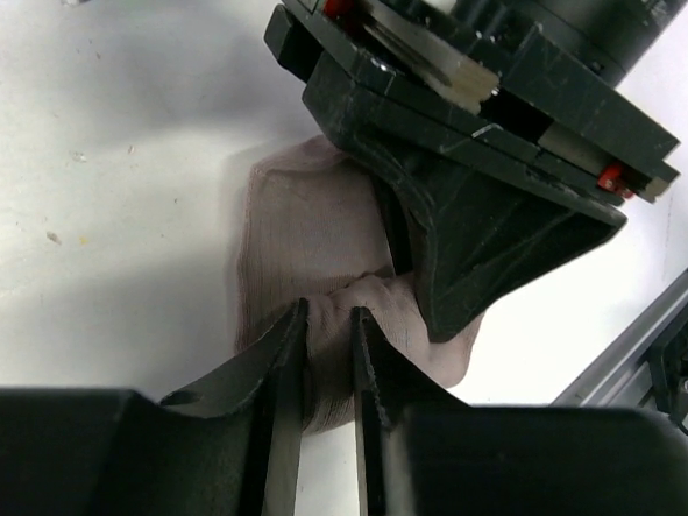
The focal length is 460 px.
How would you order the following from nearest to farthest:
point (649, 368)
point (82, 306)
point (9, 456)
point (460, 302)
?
point (9, 456), point (82, 306), point (460, 302), point (649, 368)

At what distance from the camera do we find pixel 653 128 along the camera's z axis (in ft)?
0.334

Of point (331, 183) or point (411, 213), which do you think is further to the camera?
point (331, 183)

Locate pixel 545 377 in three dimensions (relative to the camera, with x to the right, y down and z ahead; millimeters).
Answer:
(119, 71, 266)

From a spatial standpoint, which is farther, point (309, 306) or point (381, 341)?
point (309, 306)

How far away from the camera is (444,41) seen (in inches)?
2.81

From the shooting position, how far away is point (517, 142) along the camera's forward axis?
0.313 ft

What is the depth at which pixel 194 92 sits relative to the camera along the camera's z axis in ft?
0.501

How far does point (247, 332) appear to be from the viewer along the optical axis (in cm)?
15.4

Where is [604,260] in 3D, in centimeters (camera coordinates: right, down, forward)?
(18.5, 0.2, 31.9)

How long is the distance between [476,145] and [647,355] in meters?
0.347

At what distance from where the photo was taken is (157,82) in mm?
146

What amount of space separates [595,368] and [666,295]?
0.140m

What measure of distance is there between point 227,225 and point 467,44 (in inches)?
4.26

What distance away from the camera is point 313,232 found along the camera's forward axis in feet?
0.542

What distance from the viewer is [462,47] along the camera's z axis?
0.069 meters

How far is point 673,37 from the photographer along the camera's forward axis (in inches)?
16.68

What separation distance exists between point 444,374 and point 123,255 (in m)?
0.117

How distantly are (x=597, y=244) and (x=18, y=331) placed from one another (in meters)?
0.167

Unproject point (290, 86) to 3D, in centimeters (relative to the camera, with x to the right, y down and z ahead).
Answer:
(-2.0, -6.5, 17.4)

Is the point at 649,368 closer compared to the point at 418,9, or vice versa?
the point at 418,9

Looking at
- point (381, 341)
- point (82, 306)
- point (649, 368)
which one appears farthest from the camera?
point (649, 368)

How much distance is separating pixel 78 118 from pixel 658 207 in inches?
16.77
